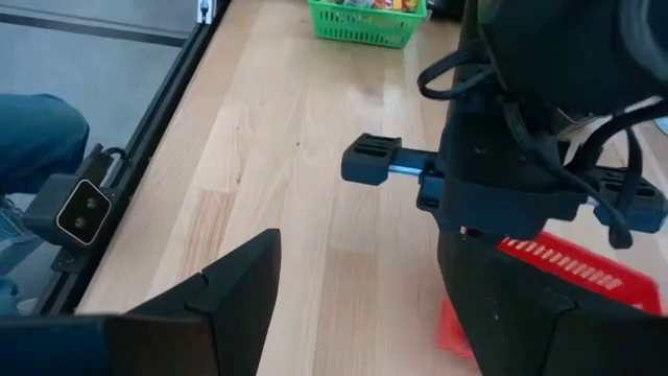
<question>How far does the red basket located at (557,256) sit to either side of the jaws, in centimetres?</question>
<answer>Right by 16 centimetres</answer>
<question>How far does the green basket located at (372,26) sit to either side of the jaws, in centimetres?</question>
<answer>Right by 4 centimetres</answer>
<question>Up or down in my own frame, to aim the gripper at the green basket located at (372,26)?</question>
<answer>Up</answer>
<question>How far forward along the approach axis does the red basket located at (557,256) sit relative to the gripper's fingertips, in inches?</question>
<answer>Around 5 inches</answer>
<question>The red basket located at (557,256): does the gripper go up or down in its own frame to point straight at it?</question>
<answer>Down</answer>
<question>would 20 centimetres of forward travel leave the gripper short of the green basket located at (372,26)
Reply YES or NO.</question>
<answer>YES</answer>
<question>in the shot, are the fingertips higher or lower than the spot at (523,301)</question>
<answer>Higher</answer>
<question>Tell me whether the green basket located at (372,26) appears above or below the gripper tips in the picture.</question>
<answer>Above</answer>
